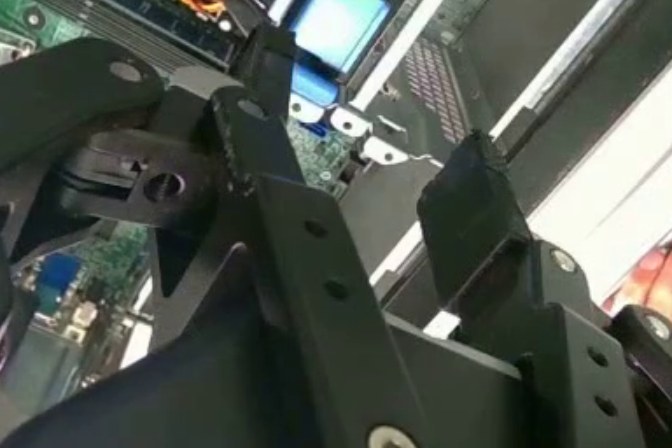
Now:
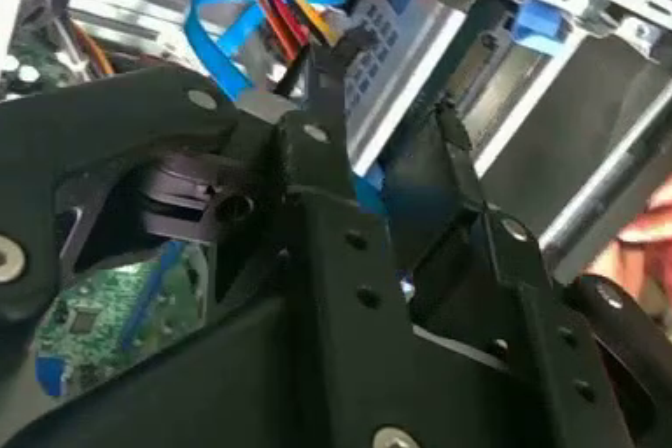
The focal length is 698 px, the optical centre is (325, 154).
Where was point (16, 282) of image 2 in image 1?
on the gripper
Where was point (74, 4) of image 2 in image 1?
out of view
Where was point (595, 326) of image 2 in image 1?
on the gripper
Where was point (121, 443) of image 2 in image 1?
on the gripper
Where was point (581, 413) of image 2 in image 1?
on the gripper
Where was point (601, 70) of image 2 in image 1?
out of view
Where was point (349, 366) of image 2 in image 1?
on the gripper
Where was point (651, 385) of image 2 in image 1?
on the gripper
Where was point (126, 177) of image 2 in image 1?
on the gripper
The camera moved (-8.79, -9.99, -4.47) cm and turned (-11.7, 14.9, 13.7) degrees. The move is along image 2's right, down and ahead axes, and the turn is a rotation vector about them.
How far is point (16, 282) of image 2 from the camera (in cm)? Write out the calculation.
Match in image 1: it moves with the camera, so can't triangulate
Depth by eye ~ 6.5 cm
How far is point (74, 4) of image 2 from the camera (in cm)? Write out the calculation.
Match in image 1: out of view, so can't triangulate
Depth by eye ~ 32.0 cm
